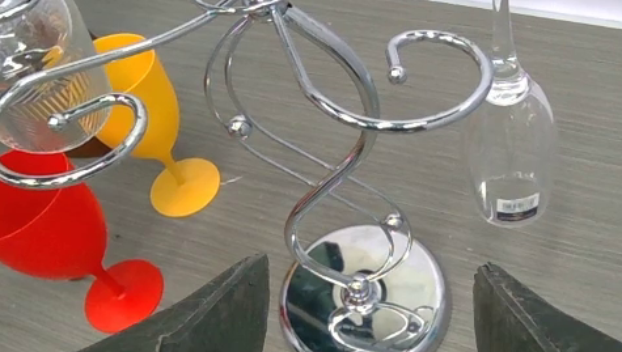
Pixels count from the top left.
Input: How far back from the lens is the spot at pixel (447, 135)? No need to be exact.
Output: approximately 23 inches
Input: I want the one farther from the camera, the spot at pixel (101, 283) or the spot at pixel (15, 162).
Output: the spot at pixel (101, 283)
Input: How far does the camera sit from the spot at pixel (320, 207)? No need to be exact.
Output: approximately 22 inches
